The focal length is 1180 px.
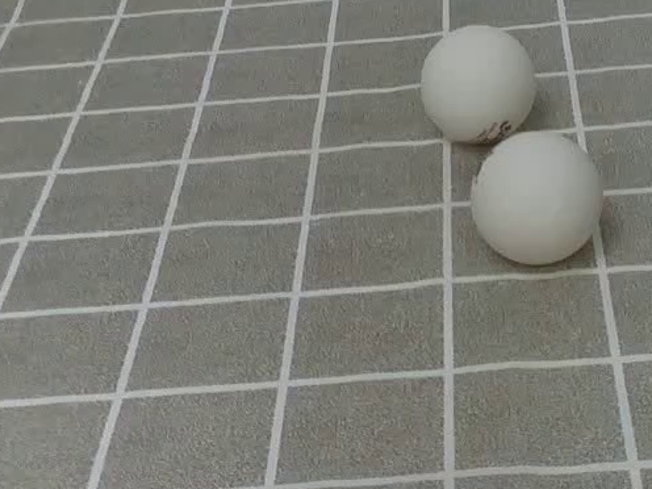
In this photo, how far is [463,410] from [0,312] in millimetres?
151

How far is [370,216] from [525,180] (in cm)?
6.6

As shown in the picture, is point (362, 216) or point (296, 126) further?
point (296, 126)

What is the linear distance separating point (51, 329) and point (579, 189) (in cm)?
16.3

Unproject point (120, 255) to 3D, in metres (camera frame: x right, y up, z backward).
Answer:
(-0.066, -0.004, -0.392)

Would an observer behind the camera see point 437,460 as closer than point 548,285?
Yes

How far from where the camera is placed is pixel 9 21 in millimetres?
531

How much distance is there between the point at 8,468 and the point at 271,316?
8.5cm

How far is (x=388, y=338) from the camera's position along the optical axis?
0.343 metres

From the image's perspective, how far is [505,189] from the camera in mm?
344

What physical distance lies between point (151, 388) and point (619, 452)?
133 mm

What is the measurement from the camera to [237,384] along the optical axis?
0.337m

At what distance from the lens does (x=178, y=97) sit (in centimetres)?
46.5

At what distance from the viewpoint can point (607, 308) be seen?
34.1 cm

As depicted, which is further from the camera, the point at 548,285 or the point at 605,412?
the point at 548,285

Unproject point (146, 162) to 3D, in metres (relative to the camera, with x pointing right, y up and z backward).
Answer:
(-0.063, 0.029, -0.433)

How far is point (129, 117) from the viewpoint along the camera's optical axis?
0.459 m

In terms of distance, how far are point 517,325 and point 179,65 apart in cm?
20.6

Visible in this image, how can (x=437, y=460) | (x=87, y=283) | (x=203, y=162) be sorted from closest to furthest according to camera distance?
1. (x=437, y=460)
2. (x=87, y=283)
3. (x=203, y=162)

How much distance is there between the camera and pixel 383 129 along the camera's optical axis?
43.1 centimetres

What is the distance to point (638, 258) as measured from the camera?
35.6cm

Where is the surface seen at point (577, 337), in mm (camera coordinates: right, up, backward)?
(72, -26, -333)

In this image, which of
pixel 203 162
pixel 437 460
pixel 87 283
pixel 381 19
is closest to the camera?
pixel 437 460
